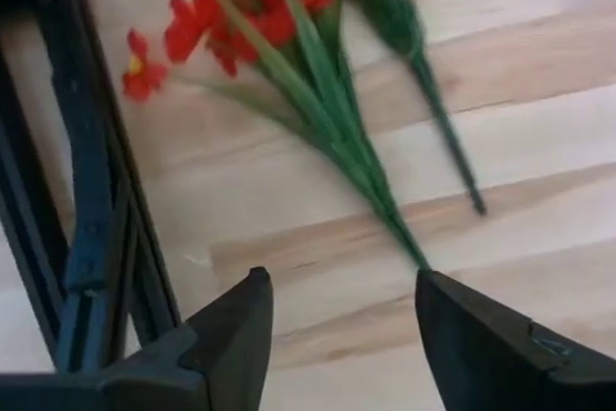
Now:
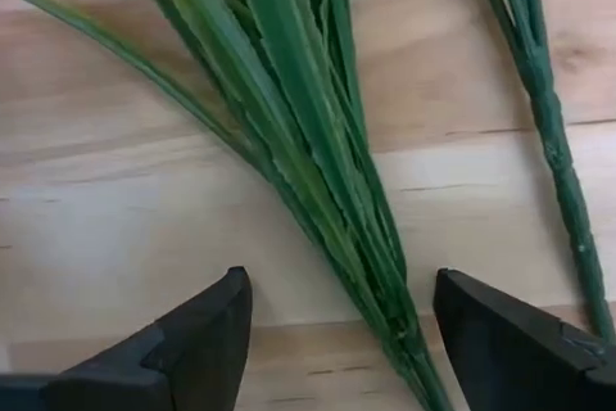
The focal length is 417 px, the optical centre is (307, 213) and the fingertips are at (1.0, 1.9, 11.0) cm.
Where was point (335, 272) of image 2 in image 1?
[357, 190]
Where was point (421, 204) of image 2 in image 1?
[392, 154]
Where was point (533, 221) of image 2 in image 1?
[440, 156]
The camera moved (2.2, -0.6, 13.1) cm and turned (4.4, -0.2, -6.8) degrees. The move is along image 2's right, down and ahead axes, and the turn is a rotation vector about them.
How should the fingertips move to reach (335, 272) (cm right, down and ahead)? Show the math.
Same point in image 1: (357, 190)
Lens distortion: small
Corrected for the turn = (357, 190) rotated by (-4.4, 0.2, 6.8) degrees = (359, 228)
Shift in y = 228 - 272 = -44 px
Pixels from centre = 228 - 213 = 15 px
Depth = (focal length · move down - pixels from centre · move ahead) / shift = (417 · (-0.6) - 15 · 13.1) / (-44) = (-250.2 - 196.5) / (-44) = -446.7 / (-44) = 10.2 cm
Right of the camera = (x - centre x) · depth / focal length = (335 - 307) · 10.2 / 417 = 0.7 cm
Down from the camera = (y - centre y) · depth / focal length = (272 - 213) · 10.2 / 417 = 1.4 cm
From the fingertips = (right, down, depth) - fingertips = (0.7, 1.4, 10.2) - (1.0, 1.9, 11.0) = (-0.3, -0.5, -0.8) cm
Between the fingers? yes
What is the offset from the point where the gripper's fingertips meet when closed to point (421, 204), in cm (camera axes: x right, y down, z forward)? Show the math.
Same point in image 1: (392, 154)
Lens distortion: small
Corrected for the turn = (392, 154) rotated by (-4.4, 0.2, 6.8) degrees = (397, 197)
Shift in x = 397 - 421 = -24 px
Pixels from centre = 397 - 307 = 90 px
Depth = (focal length · move right - pixels from centre · move ahead) / shift = (417 · 2.2 - 90 · 13.1) / (-24) = (917.4 - 1179) / (-24) = -261.6 / (-24) = 10.9 cm
Right of the camera = (x - centre x) · depth / focal length = (421 - 307) · 10.9 / 417 = 3.0 cm
Down from the camera = (y - centre y) · depth / focal length = (204 - 213) · 10.9 / 417 = -0.2 cm
From the fingertips = (right, down, depth) - fingertips = (3.0, -0.2, 10.9) - (1.0, 1.9, 11.0) = (2.0, -2.1, -0.1) cm
Between the fingers? no
